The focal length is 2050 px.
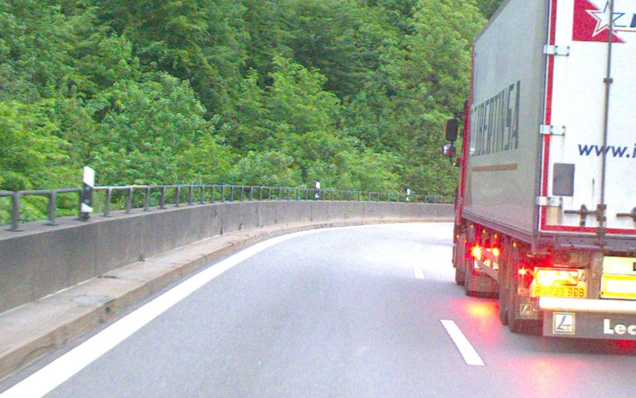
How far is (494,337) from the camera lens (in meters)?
21.8

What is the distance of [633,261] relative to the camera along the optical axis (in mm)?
22126

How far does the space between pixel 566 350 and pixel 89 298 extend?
5372mm

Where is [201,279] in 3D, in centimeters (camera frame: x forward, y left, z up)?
(3004, 171, -116)

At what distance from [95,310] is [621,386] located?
19.6ft

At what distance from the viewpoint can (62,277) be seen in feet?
71.1

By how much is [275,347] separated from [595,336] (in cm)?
302

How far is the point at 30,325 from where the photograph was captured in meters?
18.5

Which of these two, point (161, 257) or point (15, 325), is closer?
point (15, 325)

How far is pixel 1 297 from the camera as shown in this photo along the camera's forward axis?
18227 millimetres

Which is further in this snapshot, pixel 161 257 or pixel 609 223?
pixel 161 257

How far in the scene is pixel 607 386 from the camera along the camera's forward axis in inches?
660

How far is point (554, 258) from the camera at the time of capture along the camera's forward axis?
1877cm

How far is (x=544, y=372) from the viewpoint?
17.9 meters

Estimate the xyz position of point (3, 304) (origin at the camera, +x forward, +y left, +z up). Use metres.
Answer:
(18.27, 2.79, -0.92)

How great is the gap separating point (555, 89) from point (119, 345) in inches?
181

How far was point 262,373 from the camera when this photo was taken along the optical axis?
1666 cm

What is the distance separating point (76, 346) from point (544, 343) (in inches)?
226

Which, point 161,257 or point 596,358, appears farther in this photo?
point 161,257

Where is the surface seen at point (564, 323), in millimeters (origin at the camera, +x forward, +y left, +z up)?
(21124, -2543, -1280)

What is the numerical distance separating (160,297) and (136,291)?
33.4 inches
